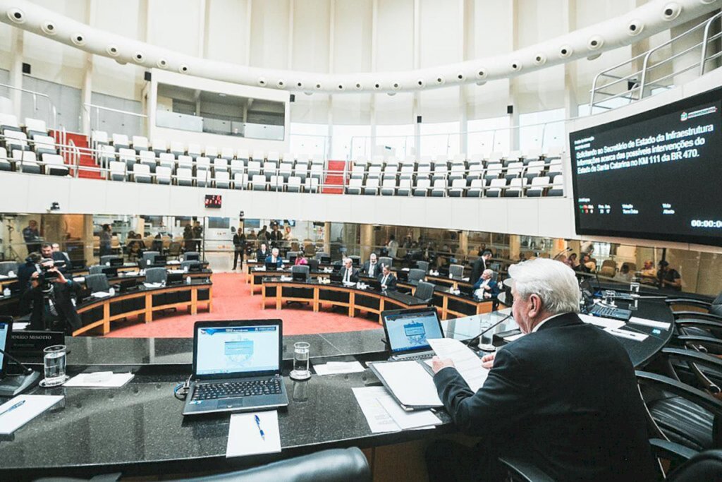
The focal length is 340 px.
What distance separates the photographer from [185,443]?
1410mm

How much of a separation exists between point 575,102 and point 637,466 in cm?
1449

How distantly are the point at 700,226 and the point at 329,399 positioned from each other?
148 inches

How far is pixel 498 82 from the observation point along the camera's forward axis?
14312 mm

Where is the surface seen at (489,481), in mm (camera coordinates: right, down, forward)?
(576, 1076, 1535)

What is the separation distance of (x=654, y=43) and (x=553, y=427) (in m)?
14.3

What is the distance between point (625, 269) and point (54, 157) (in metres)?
14.5

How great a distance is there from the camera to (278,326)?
206 cm

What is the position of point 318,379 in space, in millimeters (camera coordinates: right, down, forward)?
(-257, 833, 2068)

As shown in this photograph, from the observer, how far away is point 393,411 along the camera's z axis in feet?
5.57

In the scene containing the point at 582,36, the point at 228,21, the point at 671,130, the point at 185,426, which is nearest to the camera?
the point at 185,426

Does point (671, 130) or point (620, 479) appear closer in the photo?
point (620, 479)

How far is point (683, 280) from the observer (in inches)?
265

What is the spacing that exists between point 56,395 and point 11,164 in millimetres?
9166

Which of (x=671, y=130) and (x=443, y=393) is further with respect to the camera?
(x=671, y=130)

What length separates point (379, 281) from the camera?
28.0 ft

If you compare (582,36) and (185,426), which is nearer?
(185,426)

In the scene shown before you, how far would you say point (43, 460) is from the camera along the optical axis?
1.28 meters

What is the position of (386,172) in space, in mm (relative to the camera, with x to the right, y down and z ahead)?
(811, -2215, 11109)

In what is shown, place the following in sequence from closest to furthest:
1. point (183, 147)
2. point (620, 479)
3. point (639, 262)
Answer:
1. point (620, 479)
2. point (639, 262)
3. point (183, 147)

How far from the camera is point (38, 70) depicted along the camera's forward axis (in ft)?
41.0

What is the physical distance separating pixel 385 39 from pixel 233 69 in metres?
6.94

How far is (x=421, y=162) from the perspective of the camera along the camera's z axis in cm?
1303
